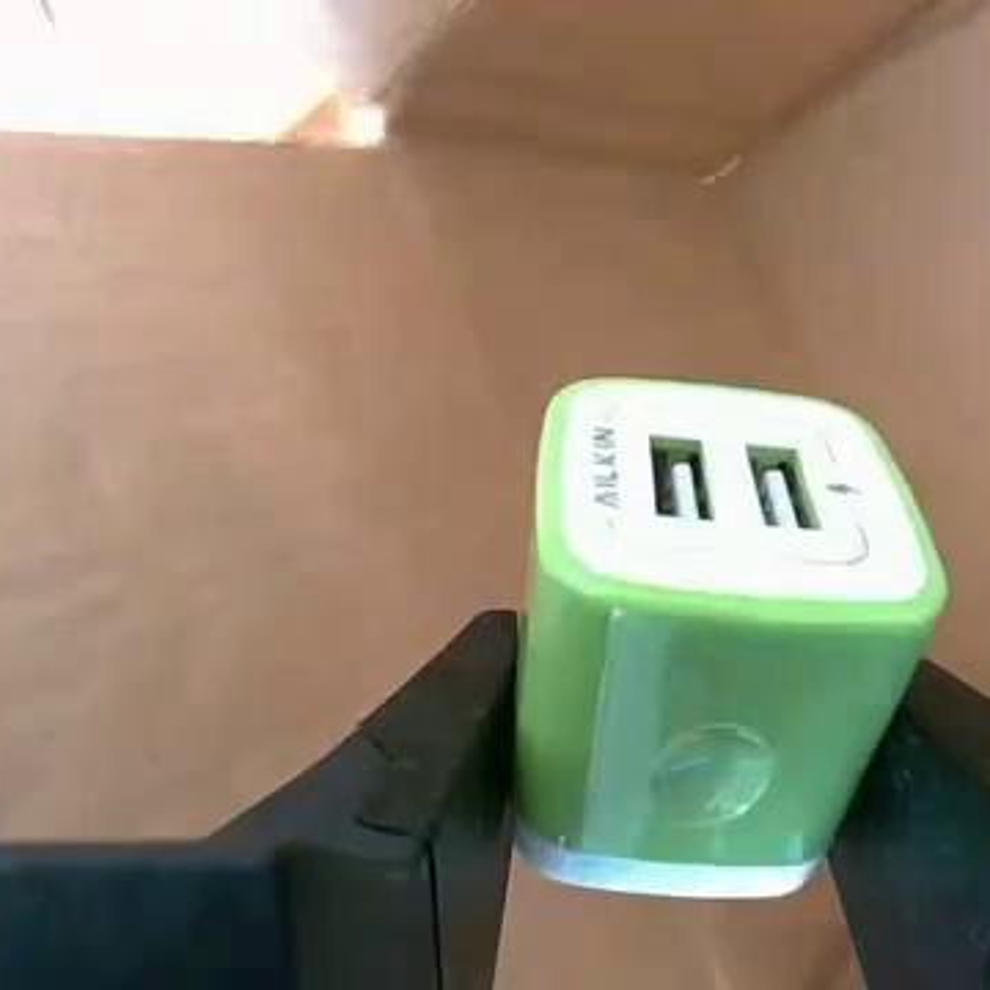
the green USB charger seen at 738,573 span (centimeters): 4.8
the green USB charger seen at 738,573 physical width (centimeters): 3.1
